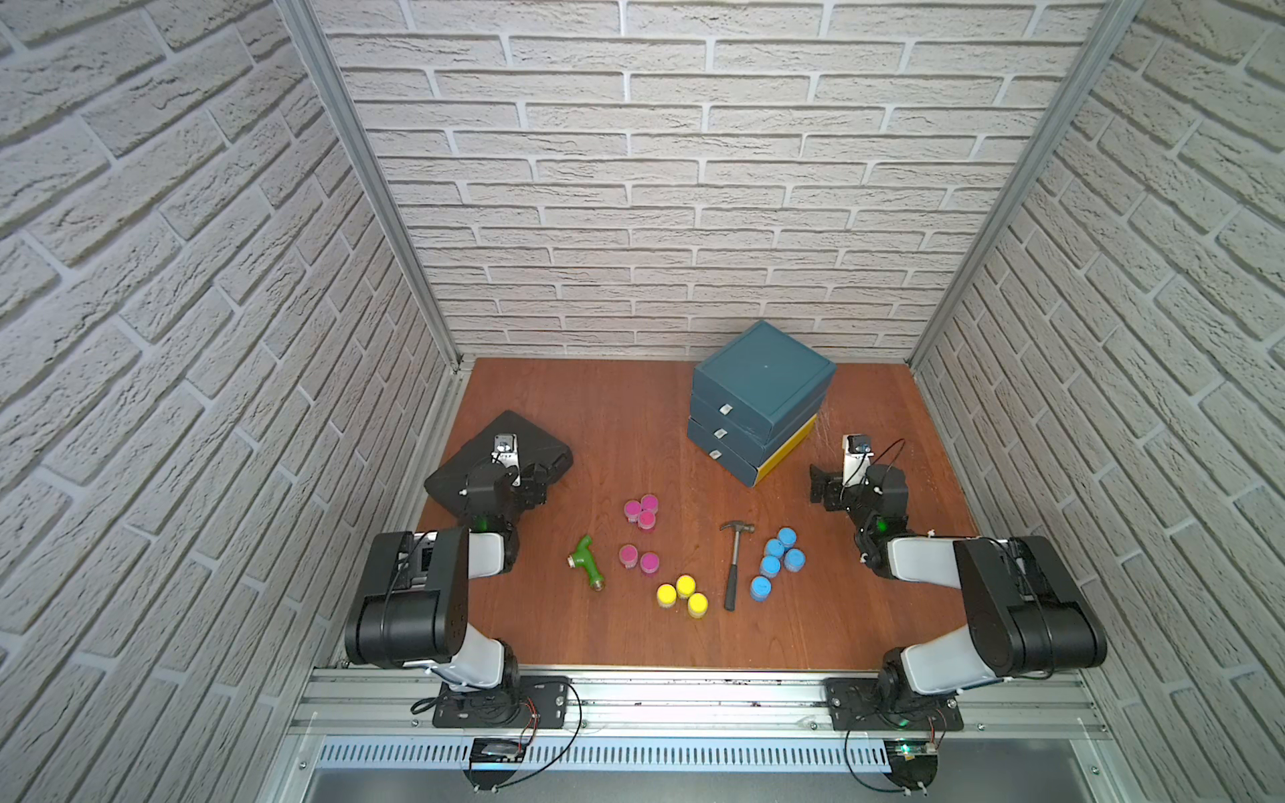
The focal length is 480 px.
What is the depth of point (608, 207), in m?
0.959
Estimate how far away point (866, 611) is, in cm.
85.0
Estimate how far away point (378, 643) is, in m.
0.443
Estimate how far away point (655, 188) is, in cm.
93.1
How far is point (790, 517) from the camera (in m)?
0.964
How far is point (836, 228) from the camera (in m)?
0.994
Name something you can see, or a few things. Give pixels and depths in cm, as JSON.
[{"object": "green toy drill", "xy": [582, 557], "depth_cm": 88.8}]
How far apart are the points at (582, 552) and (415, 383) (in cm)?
55.2
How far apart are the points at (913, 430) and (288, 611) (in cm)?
121.5
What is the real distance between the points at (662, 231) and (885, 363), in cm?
66.9
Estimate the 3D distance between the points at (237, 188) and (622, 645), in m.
0.850
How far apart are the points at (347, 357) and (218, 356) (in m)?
0.254
